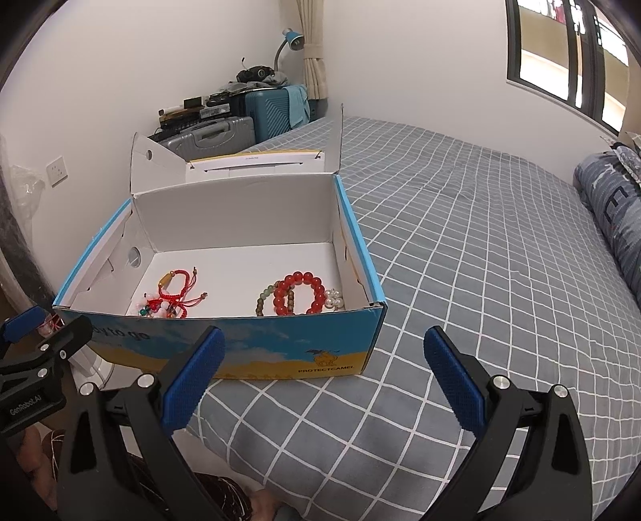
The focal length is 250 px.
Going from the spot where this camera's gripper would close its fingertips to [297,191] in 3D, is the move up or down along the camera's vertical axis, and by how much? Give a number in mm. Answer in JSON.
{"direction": "up", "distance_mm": 135}

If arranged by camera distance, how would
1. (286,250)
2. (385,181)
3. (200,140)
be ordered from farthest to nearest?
(200,140) > (385,181) > (286,250)

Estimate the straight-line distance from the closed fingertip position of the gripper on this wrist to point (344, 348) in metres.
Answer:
0.074

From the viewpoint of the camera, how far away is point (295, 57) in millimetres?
1069

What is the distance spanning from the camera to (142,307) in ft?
0.904

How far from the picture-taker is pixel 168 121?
73.7 centimetres

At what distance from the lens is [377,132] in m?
1.012

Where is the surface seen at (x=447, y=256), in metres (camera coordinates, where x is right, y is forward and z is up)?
(0.204, 0.386, 0.008)

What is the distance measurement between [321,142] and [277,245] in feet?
2.399

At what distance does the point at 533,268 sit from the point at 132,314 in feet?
2.320

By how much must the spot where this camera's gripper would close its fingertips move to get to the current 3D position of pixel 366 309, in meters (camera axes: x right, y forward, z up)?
(0.025, 0.032, 0.004)

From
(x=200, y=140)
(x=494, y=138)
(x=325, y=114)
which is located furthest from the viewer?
(x=325, y=114)

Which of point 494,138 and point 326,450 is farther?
point 494,138

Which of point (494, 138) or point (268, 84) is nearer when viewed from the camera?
point (494, 138)

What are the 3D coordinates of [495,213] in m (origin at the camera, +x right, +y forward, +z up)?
(0.460, 0.552, 0.131)

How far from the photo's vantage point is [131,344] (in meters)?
0.170

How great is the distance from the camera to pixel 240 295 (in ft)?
1.024

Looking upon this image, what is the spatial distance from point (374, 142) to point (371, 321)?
3.124 ft

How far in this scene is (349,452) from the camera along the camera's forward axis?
16.8 centimetres

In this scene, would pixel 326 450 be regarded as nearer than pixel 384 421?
Yes

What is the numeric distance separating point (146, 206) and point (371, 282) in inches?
14.49

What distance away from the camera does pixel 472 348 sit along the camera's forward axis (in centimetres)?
24.7

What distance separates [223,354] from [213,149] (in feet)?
3.192

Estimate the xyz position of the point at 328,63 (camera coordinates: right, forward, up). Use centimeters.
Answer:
(0.7, 106.5, 111.9)

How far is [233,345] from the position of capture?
175mm

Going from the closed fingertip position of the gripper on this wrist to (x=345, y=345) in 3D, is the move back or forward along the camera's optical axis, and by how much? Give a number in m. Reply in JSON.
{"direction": "forward", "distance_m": 0.061}

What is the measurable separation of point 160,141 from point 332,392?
994 mm
